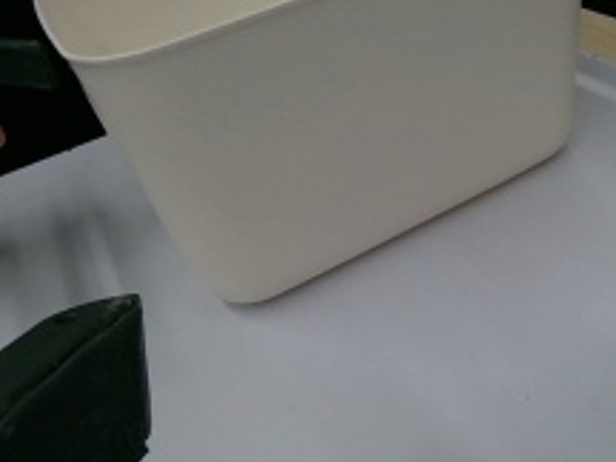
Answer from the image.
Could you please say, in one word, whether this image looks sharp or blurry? Blurry
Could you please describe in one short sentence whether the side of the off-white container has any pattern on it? The side of the container is plain, with no visible pattern.
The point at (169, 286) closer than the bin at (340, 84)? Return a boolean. False
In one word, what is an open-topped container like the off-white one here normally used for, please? Storage
